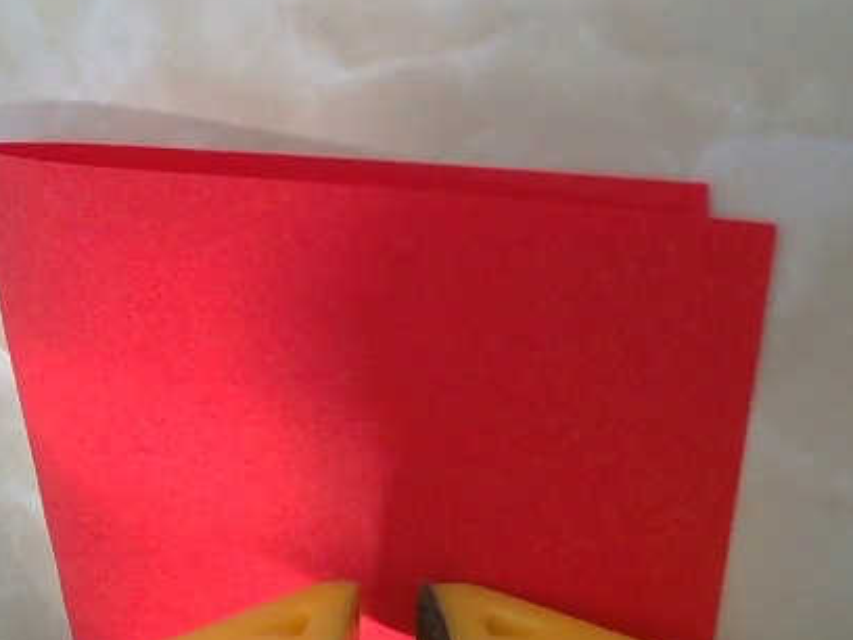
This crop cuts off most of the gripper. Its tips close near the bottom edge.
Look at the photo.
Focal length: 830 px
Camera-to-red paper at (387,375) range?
0.08 meters.
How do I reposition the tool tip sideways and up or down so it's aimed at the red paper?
Left 0.00 meters, up 0.03 meters.
